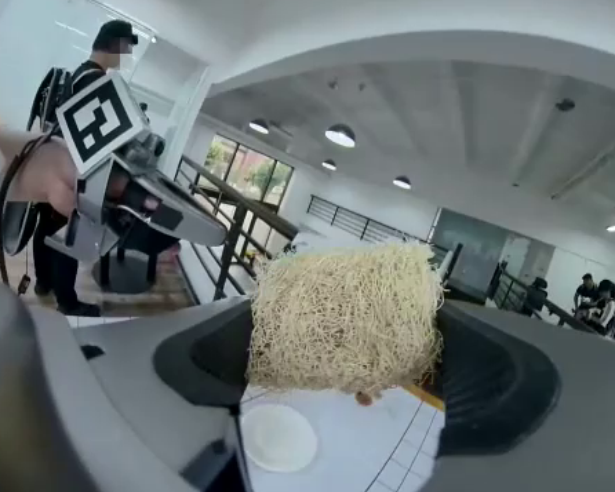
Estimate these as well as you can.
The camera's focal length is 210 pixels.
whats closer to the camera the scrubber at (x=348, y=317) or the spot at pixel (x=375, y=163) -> The scrubber at (x=348, y=317).
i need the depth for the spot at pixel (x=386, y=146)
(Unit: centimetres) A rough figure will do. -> 473 centimetres.
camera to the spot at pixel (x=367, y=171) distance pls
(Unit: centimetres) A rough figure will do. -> 564 centimetres.
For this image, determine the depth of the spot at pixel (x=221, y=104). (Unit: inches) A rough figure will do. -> 177 inches.
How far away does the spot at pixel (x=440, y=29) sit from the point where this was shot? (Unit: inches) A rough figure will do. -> 20 inches.
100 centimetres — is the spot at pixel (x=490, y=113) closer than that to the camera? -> No.
